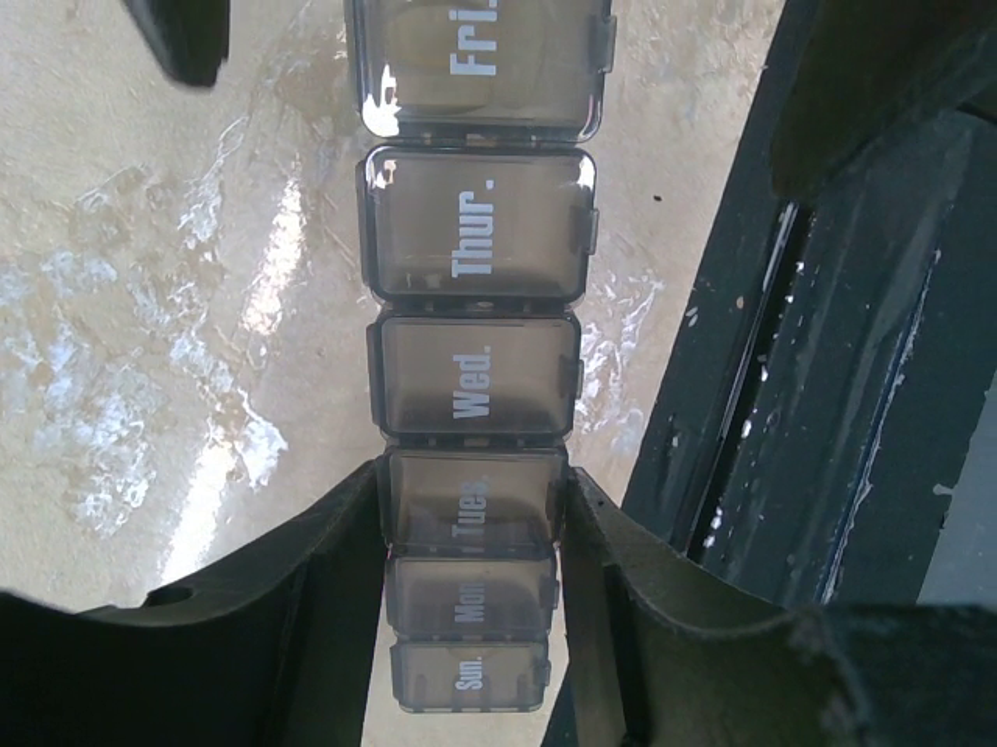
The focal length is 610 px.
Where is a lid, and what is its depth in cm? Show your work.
Pixel: (489, 69)
Opposite edges: (354, 70), (608, 70)
Apparent size = 608 − 354 = 254 px
Real size ≈ 4.0 cm
Depth = focal length × real size / apparent size = 610 × 4.0 / 254 = 9.6 cm
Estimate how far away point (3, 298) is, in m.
0.19
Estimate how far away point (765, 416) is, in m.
0.26
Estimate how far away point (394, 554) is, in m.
0.13
